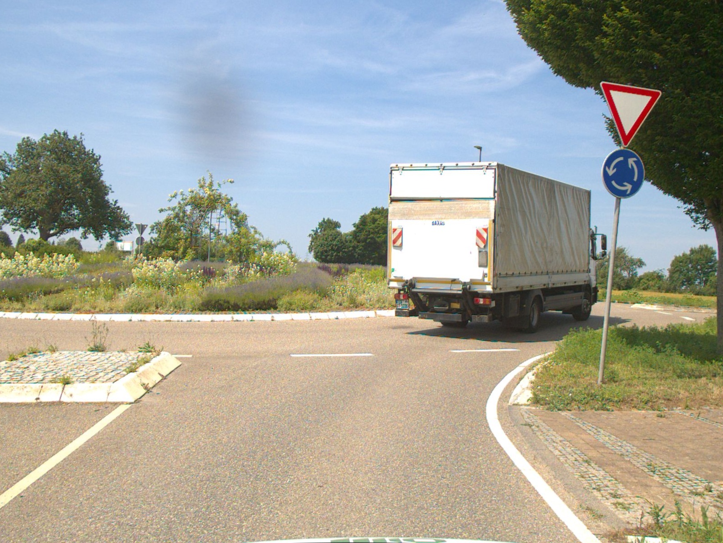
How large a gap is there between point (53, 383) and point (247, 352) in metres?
4.81

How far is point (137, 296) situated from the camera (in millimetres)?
20418

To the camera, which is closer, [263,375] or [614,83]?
[263,375]

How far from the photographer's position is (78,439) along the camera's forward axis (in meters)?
6.36

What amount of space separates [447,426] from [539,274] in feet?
35.6

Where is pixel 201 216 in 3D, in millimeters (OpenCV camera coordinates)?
(-6566, -2139, 29879)

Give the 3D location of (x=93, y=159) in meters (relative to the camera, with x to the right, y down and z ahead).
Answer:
(-25.49, -10.18, 68.82)

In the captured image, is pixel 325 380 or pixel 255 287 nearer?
pixel 325 380

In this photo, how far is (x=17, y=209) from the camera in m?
72.1

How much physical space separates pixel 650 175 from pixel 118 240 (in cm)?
6602

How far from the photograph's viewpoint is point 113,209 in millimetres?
70918

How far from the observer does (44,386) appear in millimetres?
8030

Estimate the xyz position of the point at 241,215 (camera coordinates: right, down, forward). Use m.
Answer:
(-4.70, -2.08, 28.43)

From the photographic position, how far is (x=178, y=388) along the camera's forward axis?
890cm

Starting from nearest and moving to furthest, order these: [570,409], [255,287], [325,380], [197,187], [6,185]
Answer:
[570,409], [325,380], [255,287], [197,187], [6,185]

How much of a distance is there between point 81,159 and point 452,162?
197 ft

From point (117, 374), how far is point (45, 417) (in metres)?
1.54

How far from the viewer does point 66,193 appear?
66.4 m

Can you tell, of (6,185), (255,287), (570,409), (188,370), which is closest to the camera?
(570,409)

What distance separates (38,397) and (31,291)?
558 inches

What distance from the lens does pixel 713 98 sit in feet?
31.7

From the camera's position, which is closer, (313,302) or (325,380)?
(325,380)

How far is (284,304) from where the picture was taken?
65.9 ft
